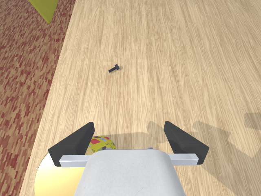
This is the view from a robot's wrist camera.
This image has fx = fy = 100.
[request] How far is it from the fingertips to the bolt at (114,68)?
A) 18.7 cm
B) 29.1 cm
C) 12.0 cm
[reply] A
